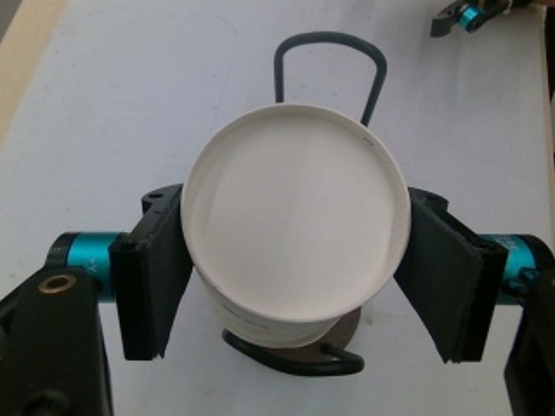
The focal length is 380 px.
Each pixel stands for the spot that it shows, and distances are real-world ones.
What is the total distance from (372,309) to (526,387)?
234mm

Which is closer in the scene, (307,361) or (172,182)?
(307,361)

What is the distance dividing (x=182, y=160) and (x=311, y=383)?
0.216 meters

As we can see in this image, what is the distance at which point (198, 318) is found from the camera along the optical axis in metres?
0.296

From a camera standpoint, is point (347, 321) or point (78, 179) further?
point (78, 179)

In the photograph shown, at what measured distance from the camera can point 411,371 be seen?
0.283m

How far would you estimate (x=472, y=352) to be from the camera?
0.080 metres

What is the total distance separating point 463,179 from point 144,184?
0.281 m

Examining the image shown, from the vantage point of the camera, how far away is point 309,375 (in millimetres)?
278

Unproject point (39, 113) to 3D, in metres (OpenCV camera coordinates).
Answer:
(-0.237, -0.094, 0.359)

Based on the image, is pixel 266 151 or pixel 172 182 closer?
pixel 266 151

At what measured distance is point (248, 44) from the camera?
0.386m

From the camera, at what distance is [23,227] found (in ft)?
1.048

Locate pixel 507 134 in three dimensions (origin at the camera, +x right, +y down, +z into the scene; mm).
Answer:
(207, -67, 351)

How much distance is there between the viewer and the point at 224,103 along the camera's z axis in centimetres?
36.2

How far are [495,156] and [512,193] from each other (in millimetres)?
36

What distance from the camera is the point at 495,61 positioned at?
0.378m
